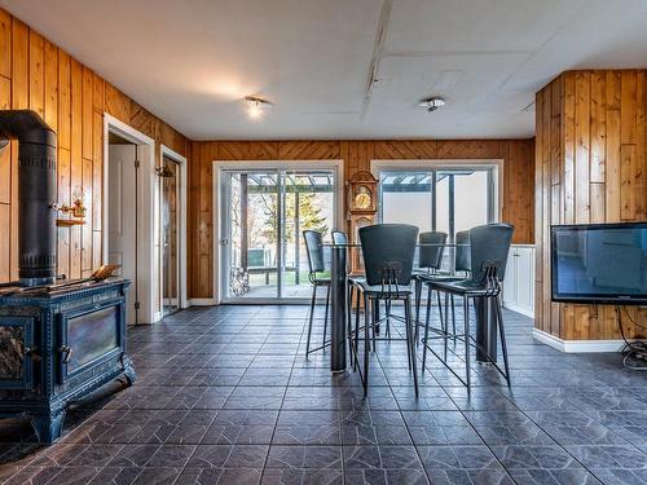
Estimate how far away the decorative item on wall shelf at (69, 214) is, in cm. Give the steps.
Opposite edges: (57, 210), (85, 210)
True size ≈ 22.5 cm
Size in pixels = 85 - 57 = 28 px
Focal length ≈ 370 px
Distance from the camera = focal length · true size / size in pixels = 370 · 22.5 / 28 = 297.3 cm
